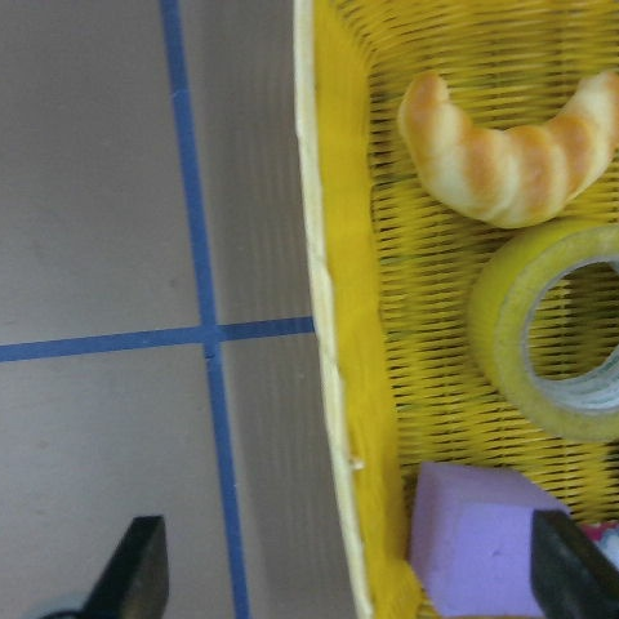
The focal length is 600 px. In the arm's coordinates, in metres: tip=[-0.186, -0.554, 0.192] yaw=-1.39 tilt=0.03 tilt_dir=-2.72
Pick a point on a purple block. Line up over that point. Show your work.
Purple block: pixel (477, 535)
Spot straight below the gripper: (327, 404)
Gap right in the image ~ 0.075 m
Gap up in the image ~ -0.075 m
Image right, in the arm's axes = (cos(yaw), sin(yaw)) = (cos(-1.39), sin(-1.39)) = (0.180, -0.984)
Image up, in the arm's axes = (-sin(yaw), cos(yaw)) = (0.984, 0.180)
Move = gap right * image right + gap up * image up = 0.075 * (0.180, -0.984) + (-0.075) * (0.984, 0.180) = (-0.060, -0.087) m
New position = tip + move = (-0.186, -0.554) + (-0.060, -0.087) = (-0.246, -0.641) m
Distance to move = sqrt((-0.060)**2 + (-0.087)**2) = 0.106 m
Lined up before the move (within 0.02 m)? 0.106 >= 0.02, so no
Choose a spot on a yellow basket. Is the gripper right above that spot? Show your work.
Yellow basket: pixel (329, 323)
Spot straight below the gripper: (327, 404)
Gap right in the image ~ 0.002 m
Gap up in the image ~ 0.037 m
Image right, in the arm's axes = (cos(yaw), sin(yaw)) = (cos(-1.39), sin(-1.39)) = (0.180, -0.984)
Image up, in the arm's axes = (-sin(yaw), cos(yaw)) = (0.984, 0.180)
Move = gap right * image right + gap up * image up = 0.002 * (0.180, -0.984) + 0.037 * (0.984, 0.180) = (0.037, 0.005) m
New position = tip + move = (-0.186, -0.554) + (0.037, 0.005) = (-0.149, -0.549) m
Distance to move = sqrt(0.037**2 + 0.005**2) = 0.037 m
Lined up (within 0.02 m)? 0.037 >= 0.02, so no
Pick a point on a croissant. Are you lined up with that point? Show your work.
Croissant: pixel (512, 145)
Spot straight below the gripper: (327, 404)
Gap right in the image ~ 0.094 m
Gap up in the image ~ 0.118 m
Image right, in the arm's axes = (cos(yaw), sin(yaw)) = (cos(-1.39), sin(-1.39)) = (0.180, -0.984)
Image up, in the arm's axes = (-sin(yaw), cos(yaw)) = (0.984, 0.180)
Move = gap right * image right + gap up * image up = 0.094 * (0.180, -0.984) + 0.118 * (0.984, 0.180) = (0.133, -0.071) m
New position = tip + move = (-0.186, -0.554) + (0.133, -0.071) = (-0.053, -0.625) m
Distance to move = sqrt(0.133**2 + (-0.071)**2) = 0.151 m
Lined up (within 0.02 m)? 0.151 >= 0.02, so no
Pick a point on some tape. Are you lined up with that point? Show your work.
Tape: pixel (589, 333)
Spot straight below the gripper: (327, 404)
Gap right in the image ~ 0.157 m
Gap up in the image ~ 0.015 m
Image right, in the arm's axes = (cos(yaw), sin(yaw)) = (cos(-1.39), sin(-1.39)) = (0.180, -0.984)
Image up, in the arm's axes = (-sin(yaw), cos(yaw)) = (0.984, 0.180)
Move = gap right * image right + gap up * image up = 0.157 * (0.180, -0.984) + 0.015 * (0.984, 0.180) = (0.043, -0.152) m
New position = tip + move = (-0.186, -0.554) + (0.043, -0.152) = (-0.143, -0.706) m
Distance to move = sqrt(0.043**2 + (-0.152)**2) = 0.158 m
Lined up (within 0.02 m)? 0.158 >= 0.02, so no
